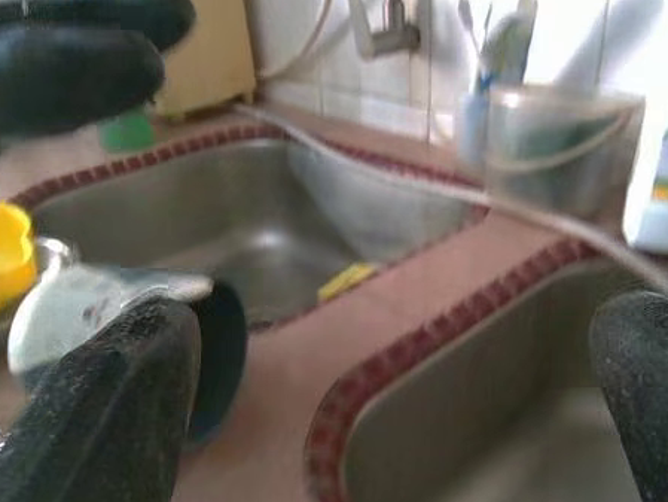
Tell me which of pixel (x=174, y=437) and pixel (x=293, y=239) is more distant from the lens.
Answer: Looks like pixel (x=293, y=239).
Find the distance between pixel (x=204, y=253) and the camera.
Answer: Close to 30.9 inches.
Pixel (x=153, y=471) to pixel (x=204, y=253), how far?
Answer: About 28.5 inches.
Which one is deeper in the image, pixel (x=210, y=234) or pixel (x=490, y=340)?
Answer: The farther one is pixel (x=210, y=234).
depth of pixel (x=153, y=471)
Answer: That's 3.0 inches.
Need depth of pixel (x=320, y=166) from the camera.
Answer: It's 28.2 inches away.
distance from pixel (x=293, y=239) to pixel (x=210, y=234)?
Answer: Close to 4.3 inches.
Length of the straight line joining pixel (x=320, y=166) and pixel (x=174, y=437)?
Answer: About 25.4 inches apart.
